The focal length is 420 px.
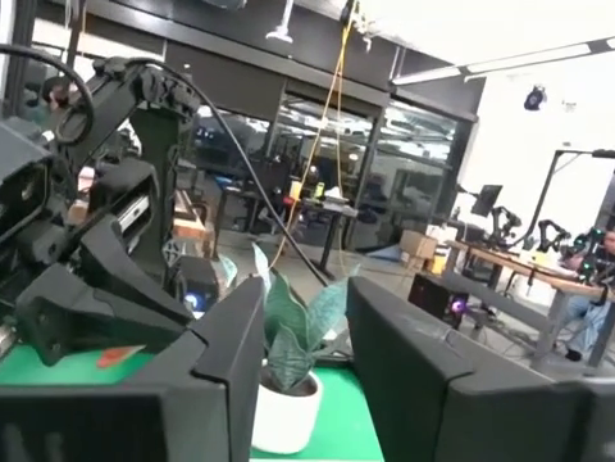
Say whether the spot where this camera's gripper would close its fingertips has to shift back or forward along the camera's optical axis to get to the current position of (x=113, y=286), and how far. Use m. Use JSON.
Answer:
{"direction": "forward", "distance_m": 0.099}

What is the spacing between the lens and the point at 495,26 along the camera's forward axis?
3.897 m

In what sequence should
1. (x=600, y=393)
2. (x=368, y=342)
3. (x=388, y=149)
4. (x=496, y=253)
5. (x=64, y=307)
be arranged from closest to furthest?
(x=600, y=393), (x=368, y=342), (x=64, y=307), (x=496, y=253), (x=388, y=149)

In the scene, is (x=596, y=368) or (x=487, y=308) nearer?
(x=596, y=368)

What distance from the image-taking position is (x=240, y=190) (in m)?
4.589

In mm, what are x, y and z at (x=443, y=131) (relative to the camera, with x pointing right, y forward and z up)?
(1799, 5664, 1321)

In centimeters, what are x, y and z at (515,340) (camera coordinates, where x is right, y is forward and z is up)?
(162.2, 338.1, -85.6)

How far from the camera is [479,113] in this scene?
18.902ft

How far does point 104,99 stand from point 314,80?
4805 mm

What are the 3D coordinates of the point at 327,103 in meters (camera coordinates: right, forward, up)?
(0.227, 4.972, 1.516)

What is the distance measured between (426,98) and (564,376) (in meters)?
3.587

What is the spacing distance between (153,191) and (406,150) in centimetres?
554.6

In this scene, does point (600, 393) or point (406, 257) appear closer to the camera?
point (600, 393)

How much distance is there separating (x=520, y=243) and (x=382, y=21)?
2.662m

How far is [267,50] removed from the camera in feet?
15.086

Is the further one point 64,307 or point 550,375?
point 550,375

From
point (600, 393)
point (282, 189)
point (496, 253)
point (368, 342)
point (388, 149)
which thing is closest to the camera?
point (600, 393)

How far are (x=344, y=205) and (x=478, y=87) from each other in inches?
101.26

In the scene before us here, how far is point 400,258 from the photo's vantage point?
19.237 feet

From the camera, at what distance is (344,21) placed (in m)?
4.703

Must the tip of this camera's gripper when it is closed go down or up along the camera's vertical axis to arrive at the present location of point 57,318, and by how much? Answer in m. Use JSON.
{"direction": "down", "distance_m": 0.026}

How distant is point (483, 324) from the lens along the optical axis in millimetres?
3678

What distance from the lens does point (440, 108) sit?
18.226ft

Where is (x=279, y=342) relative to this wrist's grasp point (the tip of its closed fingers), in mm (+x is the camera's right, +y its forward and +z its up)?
(-34, 359, -107)

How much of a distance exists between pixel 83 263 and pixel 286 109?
484.0 cm

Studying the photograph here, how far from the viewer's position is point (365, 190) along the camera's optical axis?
216.14 inches

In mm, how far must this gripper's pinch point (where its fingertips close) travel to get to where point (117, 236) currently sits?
170
